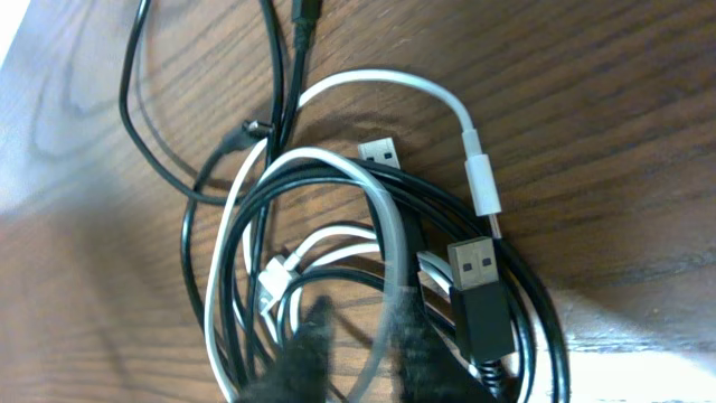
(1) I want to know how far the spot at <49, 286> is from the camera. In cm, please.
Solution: 32.9 centimeters.
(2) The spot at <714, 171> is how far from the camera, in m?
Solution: 0.083 meters.
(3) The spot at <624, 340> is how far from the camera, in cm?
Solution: 9.5 centimeters.
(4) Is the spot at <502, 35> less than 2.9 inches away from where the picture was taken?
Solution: No.
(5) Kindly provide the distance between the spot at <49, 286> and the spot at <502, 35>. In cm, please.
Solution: 41.2 centimeters.
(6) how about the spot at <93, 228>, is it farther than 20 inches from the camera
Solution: No.
